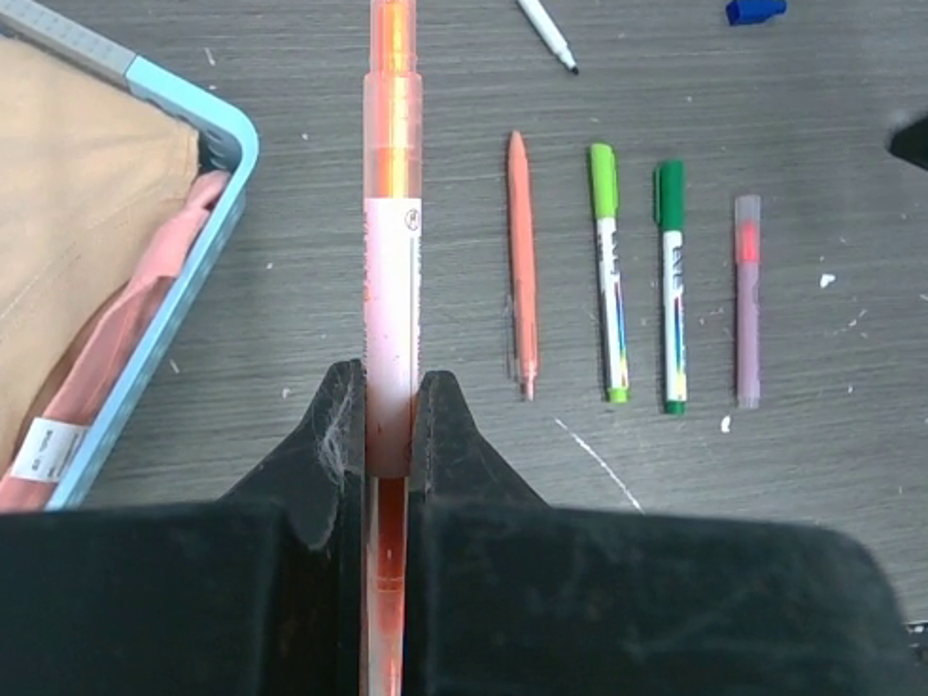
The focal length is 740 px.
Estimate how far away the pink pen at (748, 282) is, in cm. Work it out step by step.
Physical span: about 11.9 cm
Endpoints: (748, 195), (748, 407)
Span in the image = 407 - 195 = 212 px
Distance from the camera = focal length * physical span / span in the image = 740 * 11.9 / 212 = 41.5 cm
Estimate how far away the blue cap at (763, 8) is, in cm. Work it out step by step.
Physical span: about 3.6 cm
Endpoints: (726, 12), (786, 6)
Span in the image = sqrt((786 - 726)^2 + (12 - 6)^2) = 60 px
Distance from the camera = focal length * physical span / span in the image = 740 * 3.6 / 60 = 44.4 cm
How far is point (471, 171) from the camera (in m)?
0.406
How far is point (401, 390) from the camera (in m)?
0.126
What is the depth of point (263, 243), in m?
0.385
